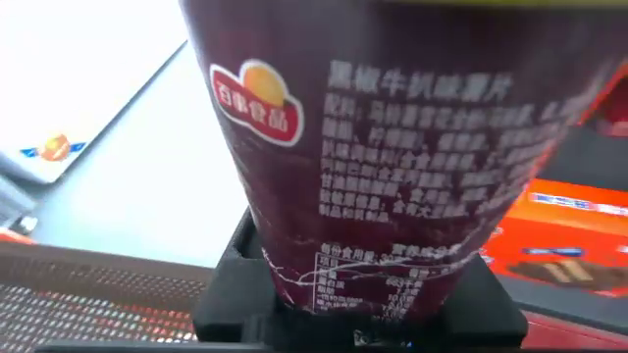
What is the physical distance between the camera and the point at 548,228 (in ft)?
0.77

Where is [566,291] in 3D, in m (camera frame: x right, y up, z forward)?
(0.229, -0.102, 0.290)

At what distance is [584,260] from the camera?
0.25m

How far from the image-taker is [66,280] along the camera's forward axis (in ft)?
1.44

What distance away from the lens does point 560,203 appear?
0.24 metres

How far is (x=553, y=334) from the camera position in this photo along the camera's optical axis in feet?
0.92

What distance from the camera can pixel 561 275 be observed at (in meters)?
0.27

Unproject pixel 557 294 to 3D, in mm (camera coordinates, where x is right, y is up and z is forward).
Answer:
(222, -105, 291)

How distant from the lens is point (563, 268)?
10.41 inches

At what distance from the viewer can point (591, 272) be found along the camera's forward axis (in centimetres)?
25.8

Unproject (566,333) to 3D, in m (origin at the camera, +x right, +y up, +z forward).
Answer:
(0.219, -0.134, 0.278)

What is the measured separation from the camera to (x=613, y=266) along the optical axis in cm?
24.6
